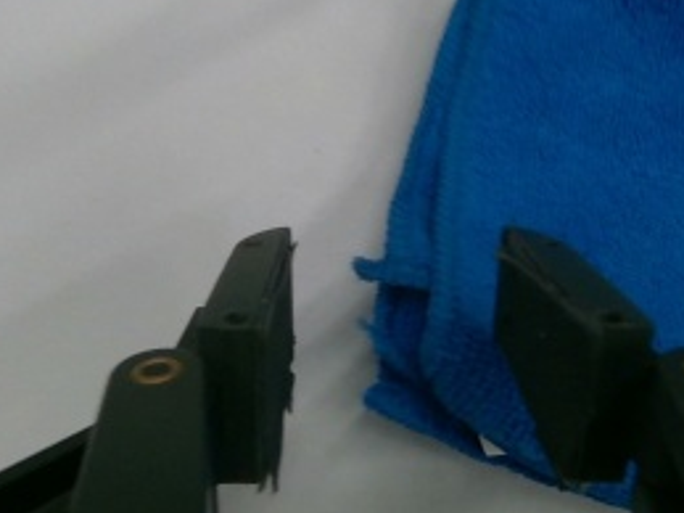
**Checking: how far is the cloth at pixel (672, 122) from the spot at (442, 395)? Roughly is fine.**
119mm

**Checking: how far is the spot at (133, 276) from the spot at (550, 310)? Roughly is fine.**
96mm

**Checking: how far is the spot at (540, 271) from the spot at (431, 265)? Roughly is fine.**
36mm

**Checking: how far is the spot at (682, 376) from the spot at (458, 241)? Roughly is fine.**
66mm

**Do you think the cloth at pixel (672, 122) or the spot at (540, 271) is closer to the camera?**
the spot at (540, 271)

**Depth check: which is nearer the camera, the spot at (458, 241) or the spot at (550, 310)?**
the spot at (550, 310)

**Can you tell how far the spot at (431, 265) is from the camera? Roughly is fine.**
122mm

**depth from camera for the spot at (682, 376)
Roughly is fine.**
68mm

